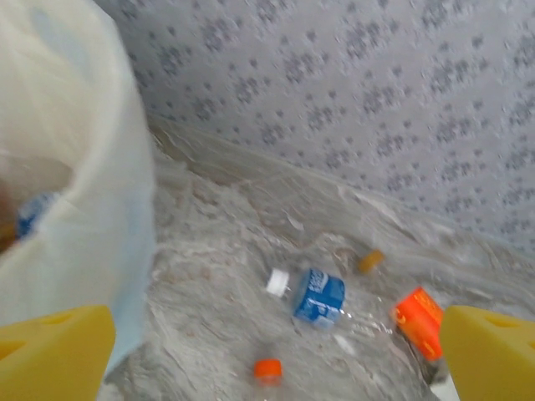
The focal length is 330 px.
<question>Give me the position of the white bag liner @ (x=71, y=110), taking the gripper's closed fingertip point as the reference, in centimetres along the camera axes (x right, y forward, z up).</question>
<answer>-15.4, 15.5, 10.4</answer>
